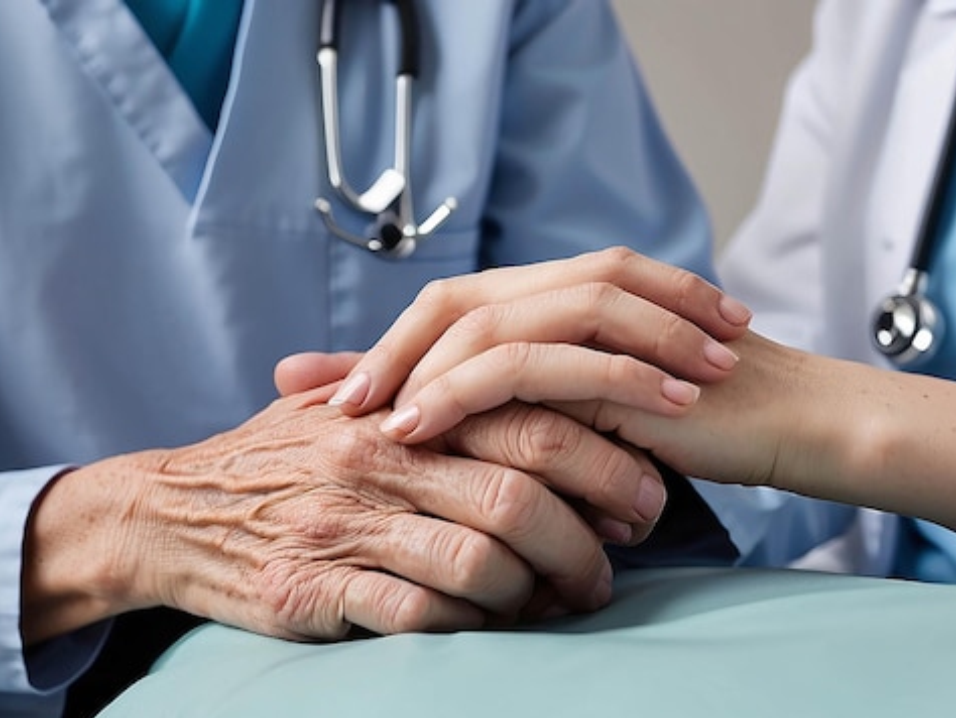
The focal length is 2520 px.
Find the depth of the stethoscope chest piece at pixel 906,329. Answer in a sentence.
Measured from the camera, the stethoscope chest piece at pixel 906,329 is 106.7 centimeters away.
